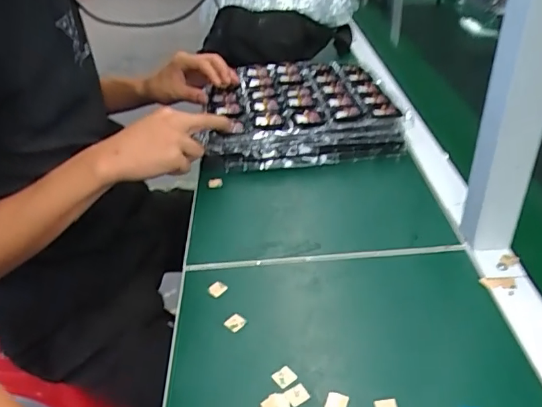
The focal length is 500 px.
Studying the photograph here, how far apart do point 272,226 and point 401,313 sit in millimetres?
179

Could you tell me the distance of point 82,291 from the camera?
0.706m

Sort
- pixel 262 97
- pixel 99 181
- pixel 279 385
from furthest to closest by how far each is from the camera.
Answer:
1. pixel 262 97
2. pixel 99 181
3. pixel 279 385

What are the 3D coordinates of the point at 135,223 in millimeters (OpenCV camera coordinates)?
(-223, 33, 836)

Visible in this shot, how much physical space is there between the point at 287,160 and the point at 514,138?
0.299m

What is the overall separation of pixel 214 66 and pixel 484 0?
93.5cm

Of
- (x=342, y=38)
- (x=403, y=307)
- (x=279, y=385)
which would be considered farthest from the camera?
(x=342, y=38)

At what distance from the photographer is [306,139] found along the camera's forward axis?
0.661 m

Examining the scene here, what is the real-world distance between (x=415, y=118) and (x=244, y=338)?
0.402m

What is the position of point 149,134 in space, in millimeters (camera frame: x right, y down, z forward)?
(-139, -79, 577)

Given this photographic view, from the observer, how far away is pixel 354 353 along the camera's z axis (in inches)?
16.93

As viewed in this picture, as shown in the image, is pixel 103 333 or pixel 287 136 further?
pixel 103 333

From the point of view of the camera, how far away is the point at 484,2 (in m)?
1.321

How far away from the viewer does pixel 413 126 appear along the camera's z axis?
67.9 centimetres

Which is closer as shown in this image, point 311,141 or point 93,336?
point 311,141

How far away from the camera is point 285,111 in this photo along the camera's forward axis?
69.9cm

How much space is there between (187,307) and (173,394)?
3.70 inches

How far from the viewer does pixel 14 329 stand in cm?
71.9

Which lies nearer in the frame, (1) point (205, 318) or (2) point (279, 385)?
(2) point (279, 385)

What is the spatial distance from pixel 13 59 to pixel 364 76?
498 mm

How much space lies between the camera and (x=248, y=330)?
45.7cm

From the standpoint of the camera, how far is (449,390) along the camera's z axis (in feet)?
1.286

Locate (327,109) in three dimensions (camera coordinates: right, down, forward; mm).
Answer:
(81, -134, 704)
